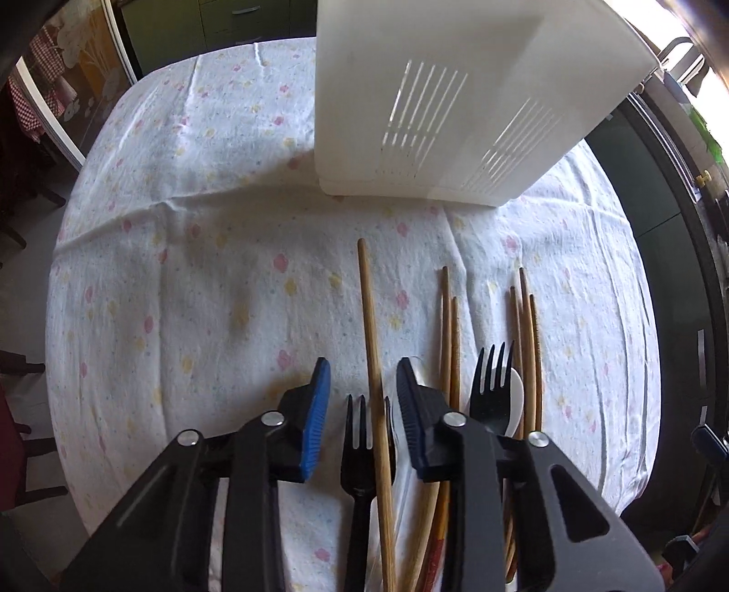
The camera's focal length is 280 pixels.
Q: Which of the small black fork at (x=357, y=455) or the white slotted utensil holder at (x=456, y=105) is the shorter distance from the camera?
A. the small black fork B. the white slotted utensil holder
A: B
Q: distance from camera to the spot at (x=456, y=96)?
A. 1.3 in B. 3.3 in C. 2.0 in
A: B
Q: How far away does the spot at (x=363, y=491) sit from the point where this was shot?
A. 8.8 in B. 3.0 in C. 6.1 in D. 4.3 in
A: D
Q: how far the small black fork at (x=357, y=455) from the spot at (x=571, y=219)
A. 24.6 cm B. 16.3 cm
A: A
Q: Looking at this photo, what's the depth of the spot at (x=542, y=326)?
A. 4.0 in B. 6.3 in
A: B
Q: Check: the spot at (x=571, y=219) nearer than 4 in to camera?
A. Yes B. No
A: B
